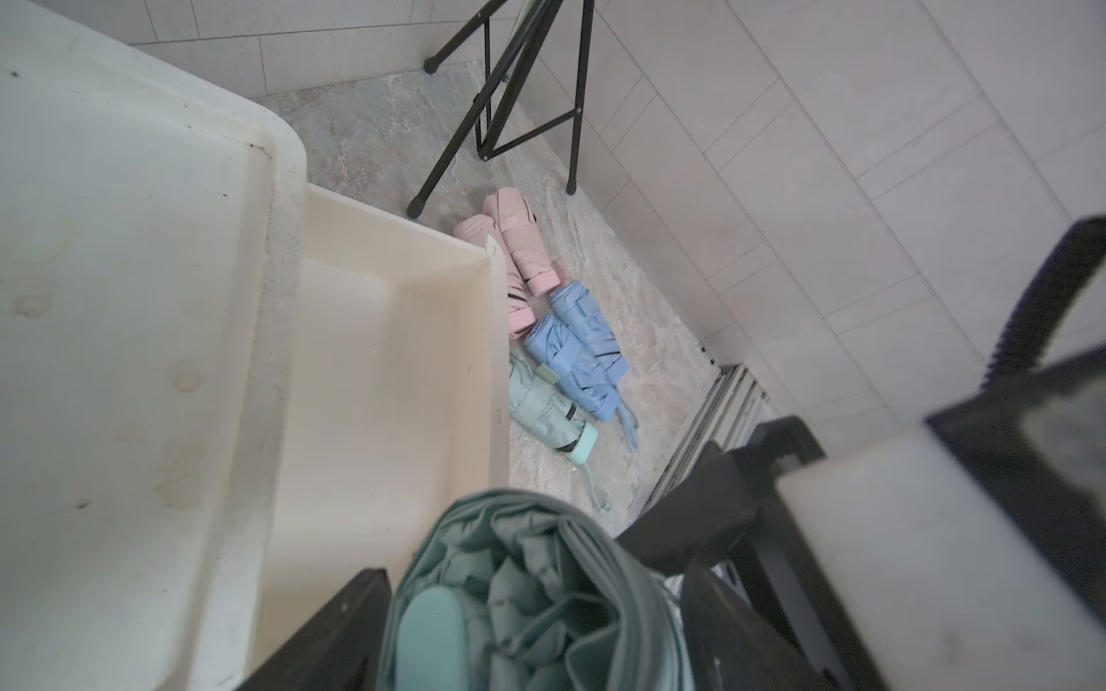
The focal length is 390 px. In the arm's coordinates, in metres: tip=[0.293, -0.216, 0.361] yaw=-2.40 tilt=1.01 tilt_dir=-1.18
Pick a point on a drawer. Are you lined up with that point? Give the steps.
Drawer: pixel (491, 360)
Where the gripper would land if lowered vertically: (424, 573)
Error right in the picture: about 0.035 m
Error up in the picture: about 0.121 m
Picture right, in the arm's axes = (cos(yaw), sin(yaw)) = (cos(-2.40), sin(-2.40)) = (-0.737, -0.675)
Picture up, in the arm's axes = (-sin(yaw), cos(yaw)) = (0.675, -0.737)
Move = error right * picture right + error up * picture up = 0.035 * (-0.737, -0.675) + 0.121 * (0.675, -0.737) = (0.056, -0.113) m
Target = tip + move = (0.293, -0.216) + (0.056, -0.113) = (0.349, -0.329) m
Distance to move = sqrt(0.056^2 + (-0.113)^2) = 0.126 m
Lined up (within 0.02 m)? 0.126 >= 0.02, so no
